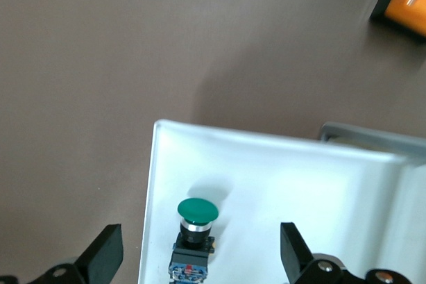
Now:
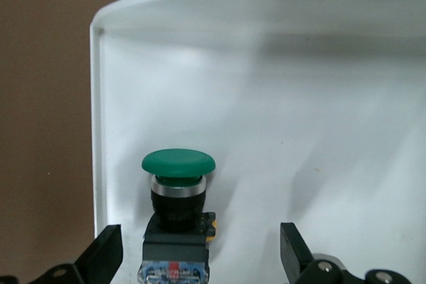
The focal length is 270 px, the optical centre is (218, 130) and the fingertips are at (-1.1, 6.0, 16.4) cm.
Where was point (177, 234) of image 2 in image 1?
[193, 250]
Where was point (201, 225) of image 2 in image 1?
[206, 245]
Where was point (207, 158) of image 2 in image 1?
[215, 211]
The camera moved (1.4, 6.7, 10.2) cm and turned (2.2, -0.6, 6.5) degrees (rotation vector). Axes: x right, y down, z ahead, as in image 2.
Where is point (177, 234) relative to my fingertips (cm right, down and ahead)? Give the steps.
Match in image 1: (193, 250)
Lens distortion: small
With the camera's turn undone = (193, 250) rotated by (-2.2, 0.6, -6.5) degrees = (210, 264)
Disparity in x = 210 - 177 = 33 px
Pixels from centre = 210 - 218 = -8 px
Depth = (focal length · move right - pixels from centre · move ahead) / disparity = (270 · 1.4 - (-8) · 10.2) / 33 = (378 - (-81.6)) / 33 = 459.6 / 33 = 13.9 cm
Right of the camera = (x - centre x) · depth / focal length = (177 - 218) · 13.9 / 270 = -2.1 cm
Down from the camera = (y - centre y) · depth / focal length = (234 - 130) · 13.9 / 270 = 5.4 cm
From the fingertips = (right, down, depth) - fingertips = (-2.1, 5.4, 13.9) - (-1.1, 6.0, 16.4) = (-1.0, -0.6, -2.5) cm
If I closed now, would that point be between the fingertips? yes
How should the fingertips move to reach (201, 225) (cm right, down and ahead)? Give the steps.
Match in image 1: (206, 245)
Lens distortion: small
With the camera's turn undone = (206, 245) rotated by (-2.2, 0.6, -6.5) degrees = (223, 258)
Disparity in y = 258 - 225 = 33 px
Pixels from centre = 258 - 130 = 128 px
Depth = (focal length · move down - pixels from centre · move ahead) / disparity = (270 · 6.7 - 128 · 10.2) / 33 = (1809 - 1305.6) / 33 = 503.4 / 33 = 15.3 cm
Right of the camera = (x - centre x) · depth / focal length = (201 - 218) · 15.3 / 270 = -1.0 cm
Down from the camera = (y - centre y) · depth / focal length = (225 - 130) · 15.3 / 270 = 5.4 cm
From the fingertips = (right, down, depth) - fingertips = (-1.0, 5.4, 15.3) - (-1.1, 6.0, 16.4) = (0.1, -0.6, -1.1) cm
If I closed now, would that point be between the fingertips? yes
